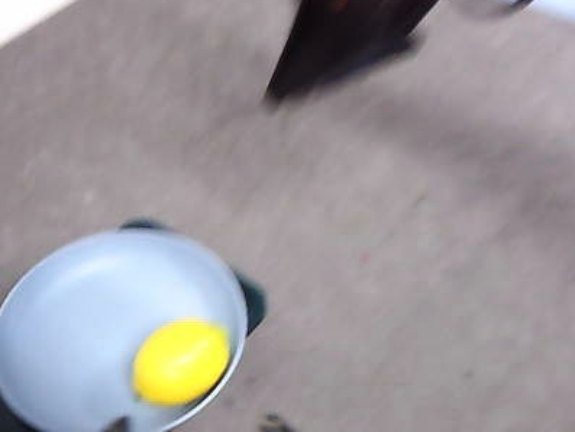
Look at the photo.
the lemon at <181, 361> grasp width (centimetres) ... 7
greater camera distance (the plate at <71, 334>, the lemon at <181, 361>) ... plate
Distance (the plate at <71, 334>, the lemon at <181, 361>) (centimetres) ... 13
